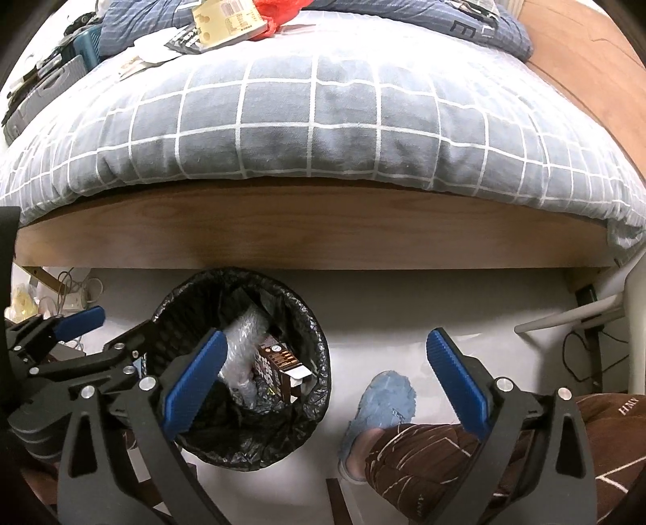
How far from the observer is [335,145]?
0.157 meters

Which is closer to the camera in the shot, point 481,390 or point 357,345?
point 481,390

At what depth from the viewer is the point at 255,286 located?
34.8 centimetres

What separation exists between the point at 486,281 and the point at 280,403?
66.2 cm

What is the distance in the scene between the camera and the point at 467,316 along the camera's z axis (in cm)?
60.0

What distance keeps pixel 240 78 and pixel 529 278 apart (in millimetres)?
959

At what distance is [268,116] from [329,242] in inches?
6.84

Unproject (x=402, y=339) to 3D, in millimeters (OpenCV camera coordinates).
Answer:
(179, 185, 567)

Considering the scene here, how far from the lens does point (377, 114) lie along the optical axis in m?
0.148

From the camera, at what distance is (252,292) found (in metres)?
0.363

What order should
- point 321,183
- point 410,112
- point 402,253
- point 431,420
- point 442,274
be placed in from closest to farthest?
1. point 410,112
2. point 321,183
3. point 402,253
4. point 431,420
5. point 442,274

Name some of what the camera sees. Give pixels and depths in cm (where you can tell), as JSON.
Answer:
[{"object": "blue slipper", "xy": [384, 399], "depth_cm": 46.0}, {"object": "grey checked duvet", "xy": [323, 113], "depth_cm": 14.6}, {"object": "black bag", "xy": [318, 363], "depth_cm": 29.9}, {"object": "brown carton", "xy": [279, 368], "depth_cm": 37.8}, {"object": "red bag", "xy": [279, 10]}]

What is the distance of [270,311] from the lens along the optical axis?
0.387 m

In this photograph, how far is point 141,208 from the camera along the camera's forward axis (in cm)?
21.4

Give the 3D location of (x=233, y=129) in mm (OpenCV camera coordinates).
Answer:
(-65, -91, 142)

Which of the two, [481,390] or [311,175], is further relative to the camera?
[311,175]

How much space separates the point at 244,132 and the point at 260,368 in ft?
1.403

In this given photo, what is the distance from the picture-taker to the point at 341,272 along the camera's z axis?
0.639 meters
